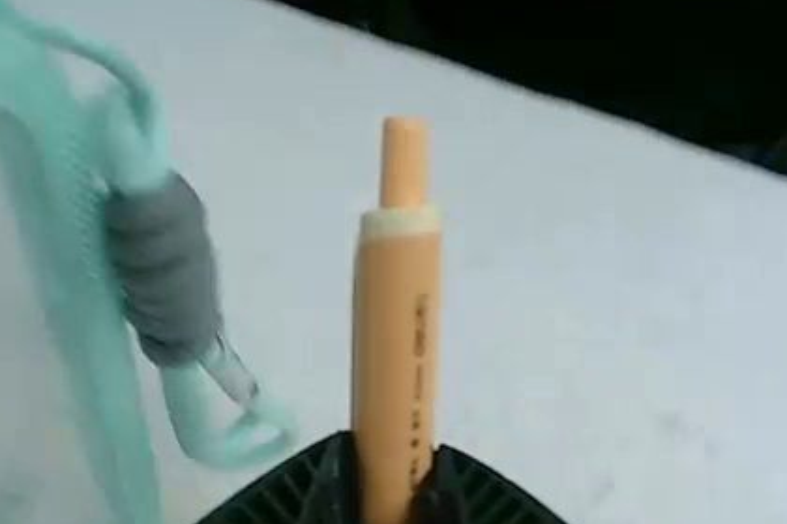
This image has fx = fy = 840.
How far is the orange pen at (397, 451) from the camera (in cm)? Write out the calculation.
True span ~ 1.2 cm
Edges: (357, 450), (432, 453)
Span in the image = sqrt((432 - 357)**2 + (453 - 450)**2) = 75 px
Distance = focal length * true span / span in the image = 840 * 1.2 / 75 = 13.4 cm
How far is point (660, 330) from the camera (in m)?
0.372
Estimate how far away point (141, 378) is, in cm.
32.1
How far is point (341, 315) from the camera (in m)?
0.350
